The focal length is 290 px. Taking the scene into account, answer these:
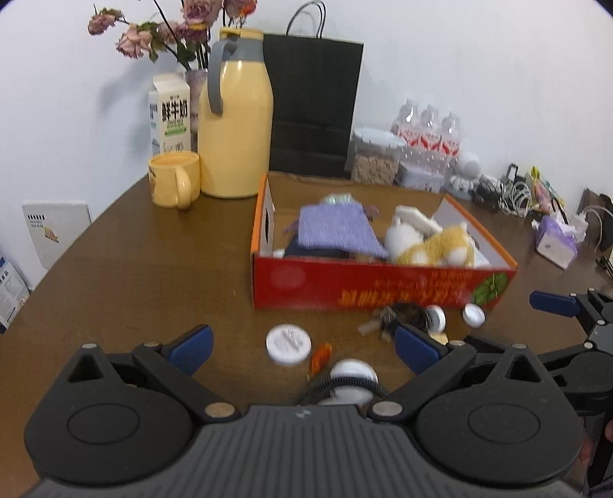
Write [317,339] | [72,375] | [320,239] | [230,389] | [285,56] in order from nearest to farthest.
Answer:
1. [72,375]
2. [230,389]
3. [317,339]
4. [320,239]
5. [285,56]

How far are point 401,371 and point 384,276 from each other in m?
0.094

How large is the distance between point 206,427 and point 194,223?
16.15 inches

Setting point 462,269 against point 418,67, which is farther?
point 418,67

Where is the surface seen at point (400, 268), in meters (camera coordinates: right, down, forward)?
(0.093, 0.012, 0.267)

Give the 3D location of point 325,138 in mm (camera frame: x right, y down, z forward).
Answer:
(45, -255, 584)

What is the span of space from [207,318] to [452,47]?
32.43 inches

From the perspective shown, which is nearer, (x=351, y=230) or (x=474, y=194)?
(x=351, y=230)

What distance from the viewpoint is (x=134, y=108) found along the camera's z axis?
0.607 meters

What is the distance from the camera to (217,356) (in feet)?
0.782

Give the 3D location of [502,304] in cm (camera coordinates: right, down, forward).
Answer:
(28.8, 7.0, 34.1)

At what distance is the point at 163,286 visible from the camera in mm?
301

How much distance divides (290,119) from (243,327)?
468mm

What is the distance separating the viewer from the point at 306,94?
0.534 m

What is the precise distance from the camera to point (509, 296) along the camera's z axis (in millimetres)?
359

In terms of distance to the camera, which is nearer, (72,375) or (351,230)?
(72,375)

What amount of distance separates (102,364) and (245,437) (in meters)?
0.054

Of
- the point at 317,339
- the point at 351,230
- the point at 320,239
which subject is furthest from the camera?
the point at 351,230

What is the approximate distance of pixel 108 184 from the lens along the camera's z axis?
2.390ft

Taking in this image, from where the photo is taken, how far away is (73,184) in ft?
2.334

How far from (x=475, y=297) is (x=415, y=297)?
92 millimetres

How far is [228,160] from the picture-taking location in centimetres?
46.6

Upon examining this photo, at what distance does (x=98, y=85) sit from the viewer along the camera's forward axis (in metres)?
0.548
